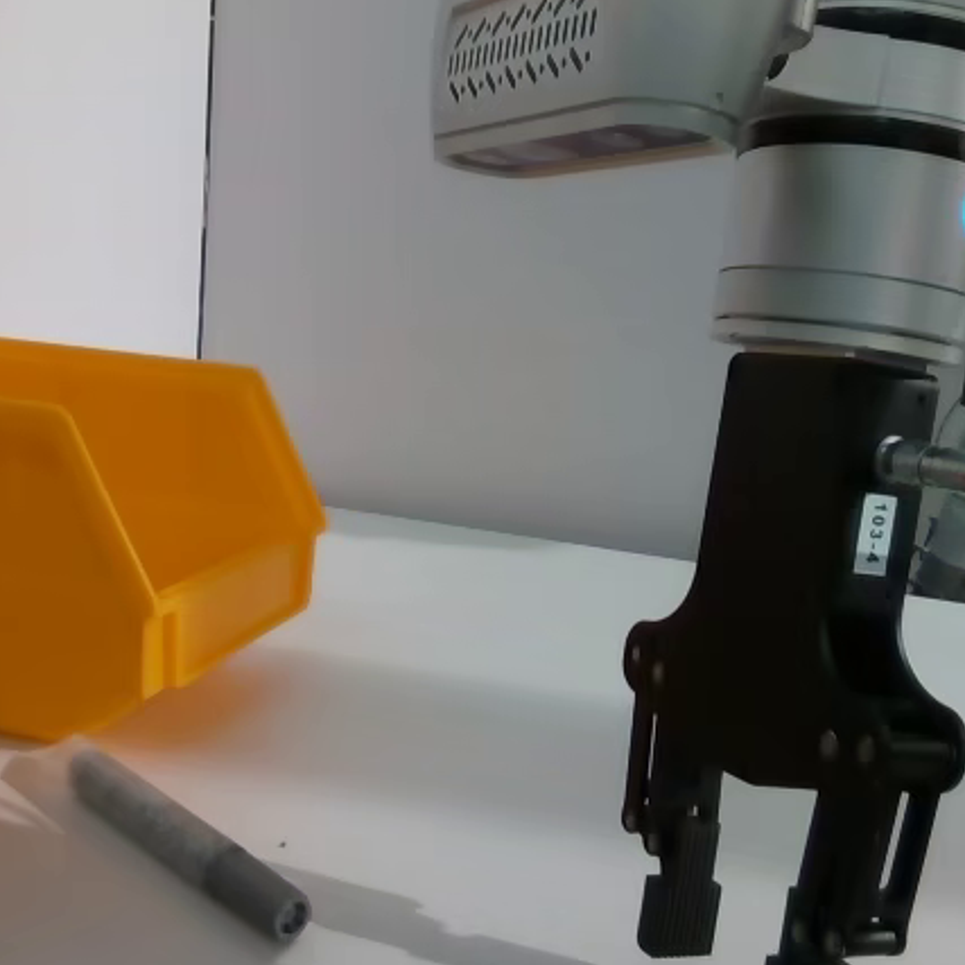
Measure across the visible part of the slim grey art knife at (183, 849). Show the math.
Real size: about 1.6 cm
Opposite edges: (170, 869), (203, 821)
Size in pixels = sqrt((203 - 170)^2 + (869 - 821)^2) = 58 px
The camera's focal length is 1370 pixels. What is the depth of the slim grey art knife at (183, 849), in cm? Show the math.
Distance from the camera = focal length * real size / size in pixels = 1370 * 1.6 / 58 = 37.8 cm
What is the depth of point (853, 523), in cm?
28.6
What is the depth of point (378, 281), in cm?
85.1
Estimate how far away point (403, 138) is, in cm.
83.4
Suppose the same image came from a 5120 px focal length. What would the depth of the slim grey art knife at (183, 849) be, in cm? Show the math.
Distance from the camera = focal length * real size / size in pixels = 5120 * 1.6 / 58 = 141.2 cm
